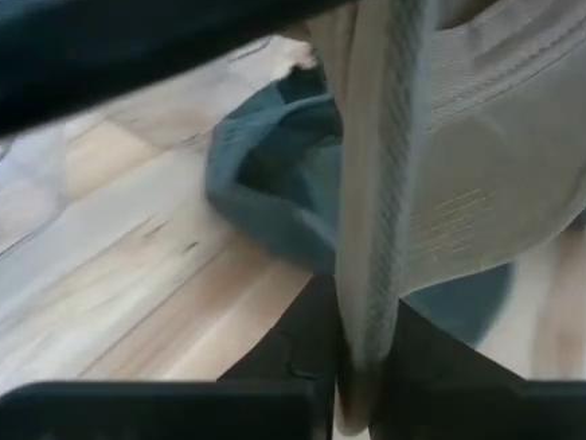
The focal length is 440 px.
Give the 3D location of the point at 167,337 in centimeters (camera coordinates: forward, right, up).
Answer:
(25.0, -7.1, -6.7)

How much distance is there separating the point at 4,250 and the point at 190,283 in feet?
0.363

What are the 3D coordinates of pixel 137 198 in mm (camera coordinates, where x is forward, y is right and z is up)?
(316, -112, 16)

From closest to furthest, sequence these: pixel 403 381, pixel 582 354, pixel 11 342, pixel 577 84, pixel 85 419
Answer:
pixel 85 419 → pixel 403 381 → pixel 577 84 → pixel 11 342 → pixel 582 354

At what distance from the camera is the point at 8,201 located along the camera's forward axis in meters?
0.289

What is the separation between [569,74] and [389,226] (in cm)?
5.3

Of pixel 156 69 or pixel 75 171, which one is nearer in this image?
pixel 156 69

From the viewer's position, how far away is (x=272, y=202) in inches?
10.13

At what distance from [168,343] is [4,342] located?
0.082 meters

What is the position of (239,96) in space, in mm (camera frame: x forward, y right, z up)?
(443, -54, 125)

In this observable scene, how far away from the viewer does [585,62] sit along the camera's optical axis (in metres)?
0.084

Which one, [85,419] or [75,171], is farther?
[75,171]

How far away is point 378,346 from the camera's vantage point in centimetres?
7.4

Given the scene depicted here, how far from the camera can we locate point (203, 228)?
31.2 cm

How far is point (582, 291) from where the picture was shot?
36.4 cm

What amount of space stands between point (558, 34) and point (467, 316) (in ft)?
0.846

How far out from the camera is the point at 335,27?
0.064 m

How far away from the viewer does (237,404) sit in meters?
0.035

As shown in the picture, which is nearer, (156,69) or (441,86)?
(156,69)

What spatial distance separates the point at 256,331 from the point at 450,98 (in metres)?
0.214

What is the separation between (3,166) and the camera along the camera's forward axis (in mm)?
308

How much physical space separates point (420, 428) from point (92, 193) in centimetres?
30.1

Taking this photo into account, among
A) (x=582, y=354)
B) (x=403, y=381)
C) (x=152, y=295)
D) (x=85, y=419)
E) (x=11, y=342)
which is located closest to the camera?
(x=85, y=419)
